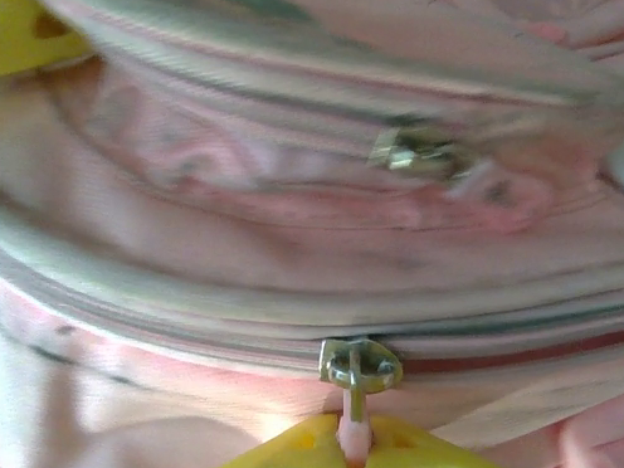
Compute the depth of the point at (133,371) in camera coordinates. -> Along the camera's viewing axis, the point at (133,371) is 4 inches out.
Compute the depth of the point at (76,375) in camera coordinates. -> Along the camera's viewing axis, the point at (76,375) is 4 inches out.
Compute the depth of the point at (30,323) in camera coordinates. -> Along the camera's viewing axis, the point at (30,323) is 4 inches out.
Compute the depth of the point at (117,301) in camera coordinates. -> Along the camera's viewing axis, the point at (117,301) is 3 inches out.
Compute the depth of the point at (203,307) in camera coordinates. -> Along the camera's viewing axis, the point at (203,307) is 3 inches out.
